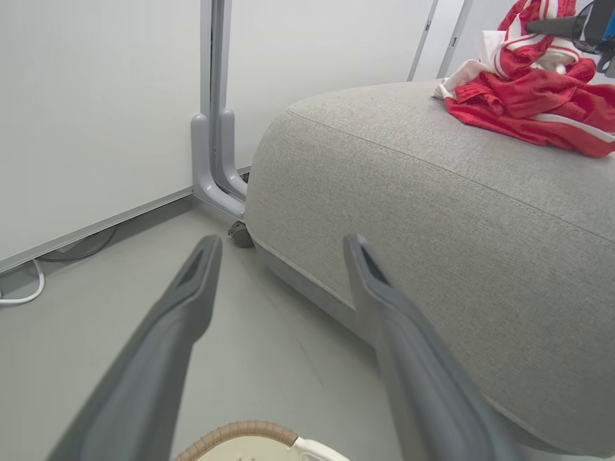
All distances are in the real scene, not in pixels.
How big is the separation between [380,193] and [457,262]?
0.355 feet

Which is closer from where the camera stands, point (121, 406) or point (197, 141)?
point (121, 406)

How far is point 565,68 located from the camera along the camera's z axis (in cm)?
37.4

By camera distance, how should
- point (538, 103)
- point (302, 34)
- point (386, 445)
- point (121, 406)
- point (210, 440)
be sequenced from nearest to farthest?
point (121, 406) → point (210, 440) → point (538, 103) → point (386, 445) → point (302, 34)

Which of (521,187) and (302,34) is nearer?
(521,187)

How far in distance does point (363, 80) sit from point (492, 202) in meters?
0.95

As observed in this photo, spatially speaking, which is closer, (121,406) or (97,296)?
(121,406)

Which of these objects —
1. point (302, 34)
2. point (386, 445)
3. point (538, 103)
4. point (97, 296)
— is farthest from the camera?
point (302, 34)

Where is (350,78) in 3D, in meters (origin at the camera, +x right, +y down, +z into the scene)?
(0.146, -0.513, 1.033)

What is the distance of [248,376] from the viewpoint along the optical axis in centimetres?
46.6

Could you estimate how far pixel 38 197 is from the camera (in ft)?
1.48

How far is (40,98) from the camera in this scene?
1.293ft

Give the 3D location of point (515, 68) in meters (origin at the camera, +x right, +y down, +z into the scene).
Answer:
(0.240, -0.186, 0.353)

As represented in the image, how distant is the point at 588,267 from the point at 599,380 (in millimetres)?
107

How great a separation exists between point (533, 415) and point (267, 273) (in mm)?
459

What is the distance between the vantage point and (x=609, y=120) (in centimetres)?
33.3

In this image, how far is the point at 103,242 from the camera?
622 millimetres

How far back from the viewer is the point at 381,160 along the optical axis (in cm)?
35.9

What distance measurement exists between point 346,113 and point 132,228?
0.53m

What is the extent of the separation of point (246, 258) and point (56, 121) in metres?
0.40

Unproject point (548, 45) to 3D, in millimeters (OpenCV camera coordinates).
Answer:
(274, -209, 344)

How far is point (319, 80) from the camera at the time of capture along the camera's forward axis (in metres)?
0.91

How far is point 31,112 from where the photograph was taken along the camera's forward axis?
1.287 feet
